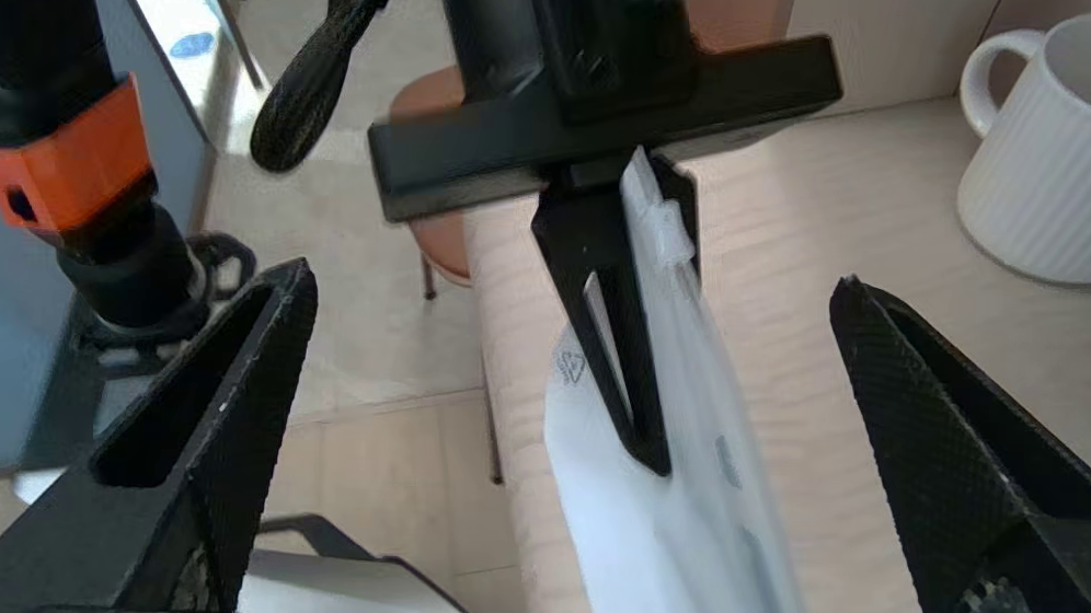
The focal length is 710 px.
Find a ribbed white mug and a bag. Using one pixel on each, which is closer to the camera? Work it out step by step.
Ribbed white mug: pixel (1084, 143), depth ≈ 29.9 cm
Bag: pixel (677, 538), depth ≈ 16.5 cm
Compare the depths: 16.5 < 29.9
Closer: bag
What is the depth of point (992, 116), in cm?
37.9
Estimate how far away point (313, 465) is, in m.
1.18
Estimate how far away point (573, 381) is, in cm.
19.2
